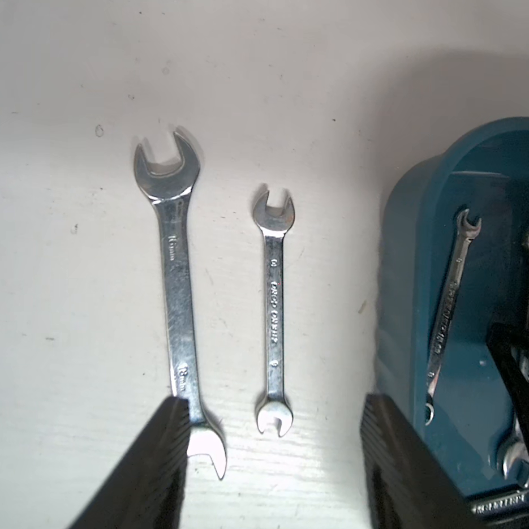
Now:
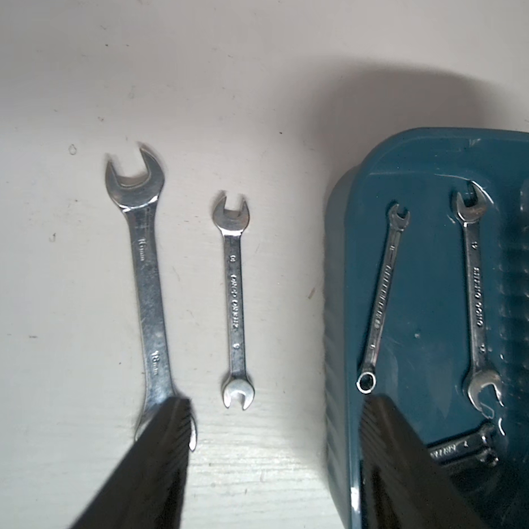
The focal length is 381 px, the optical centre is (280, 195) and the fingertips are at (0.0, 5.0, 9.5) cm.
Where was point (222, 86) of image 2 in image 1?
[268, 63]
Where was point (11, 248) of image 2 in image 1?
[29, 239]
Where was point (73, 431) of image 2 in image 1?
[90, 446]
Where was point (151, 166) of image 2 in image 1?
[186, 152]
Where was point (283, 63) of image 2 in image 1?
[341, 40]
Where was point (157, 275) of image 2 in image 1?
[188, 277]
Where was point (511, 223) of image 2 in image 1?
out of view
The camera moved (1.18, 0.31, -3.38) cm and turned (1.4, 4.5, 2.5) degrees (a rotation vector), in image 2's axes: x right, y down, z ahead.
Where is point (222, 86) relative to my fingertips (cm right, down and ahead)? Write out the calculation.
Same point in image 1: (268, 63)
Lens distortion: small
Without the rotation = (268, 63) rotated by (-1.4, -4.5, -2.5) degrees = (233, 74)
Disparity in y = 74 - 86 = -12 px
Pixels from centre = 74 - 195 = -121 px
Depth = (focal length * move down - pixels from centre * move ahead) / disparity = (381 * 0.31 - (-121) * (-3.38)) / (-12) = (118.11 - 408.98) / (-12) = -290.87 / (-12) = 24.2 cm
Right of the camera ≈ -3.7 cm
Down from the camera ≈ -6.5 cm
From the fingertips = (right, down, depth) - fingertips = (-3.7, -6.5, 24.2) - (0.0, 5.0, 9.5) = (-3.7, -11.5, 14.7) cm
Between the fingers? no
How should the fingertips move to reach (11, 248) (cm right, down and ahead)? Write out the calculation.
Same point in image 1: (29, 239)
Lens distortion: small
Without the rotation = (29, 239) rotated by (-1.4, -4.5, -2.5) degrees = (-15, 264)
Disparity in x = -15 - 11 = -26 px
Pixels from centre = -15 - 280 = -295 px
Depth = (focal length * move right - pixels from centre * move ahead) / disparity = (381 * 1.18 - (-295) * (-3.38)) / (-26) = (449.58 - 997.1) / (-26) = -547.52 / (-26) = 21.1 cm
Right of the camera ≈ -15.0 cm
Down from the camera ≈ 2.7 cm
From the fingertips = (right, down, depth) - fingertips = (-15.0, 2.7, 21.1) - (0.0, 5.0, 9.5) = (-15.0, -2.3, 11.6) cm
Between the fingers? no
